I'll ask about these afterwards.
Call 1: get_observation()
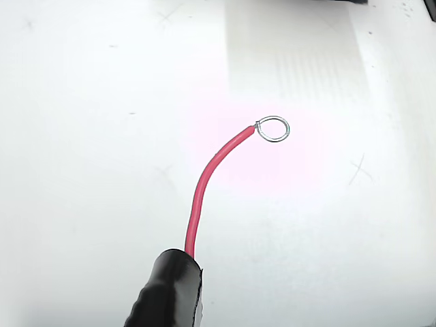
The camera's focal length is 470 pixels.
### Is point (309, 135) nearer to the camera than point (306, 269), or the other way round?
point (306, 269)

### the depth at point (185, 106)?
around 272 mm

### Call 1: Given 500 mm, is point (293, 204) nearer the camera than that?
yep

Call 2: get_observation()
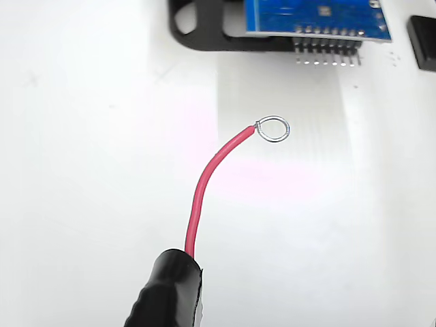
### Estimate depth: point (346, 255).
around 263 mm

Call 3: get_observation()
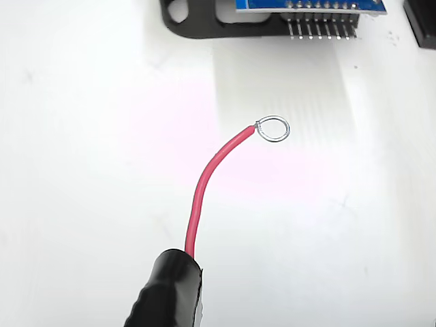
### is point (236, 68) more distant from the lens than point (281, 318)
yep

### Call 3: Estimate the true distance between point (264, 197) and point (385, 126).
around 94 mm

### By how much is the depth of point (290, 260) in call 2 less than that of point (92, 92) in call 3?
54 mm

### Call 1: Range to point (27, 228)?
around 235 mm

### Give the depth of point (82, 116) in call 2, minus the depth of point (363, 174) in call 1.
66 mm

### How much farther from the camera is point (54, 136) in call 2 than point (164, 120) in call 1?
41 mm

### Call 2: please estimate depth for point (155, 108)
around 318 mm

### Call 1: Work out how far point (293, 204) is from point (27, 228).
around 146 mm

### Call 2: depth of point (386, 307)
around 246 mm

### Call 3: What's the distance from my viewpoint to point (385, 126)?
around 289 mm

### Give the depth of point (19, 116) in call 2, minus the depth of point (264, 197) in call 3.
49 mm

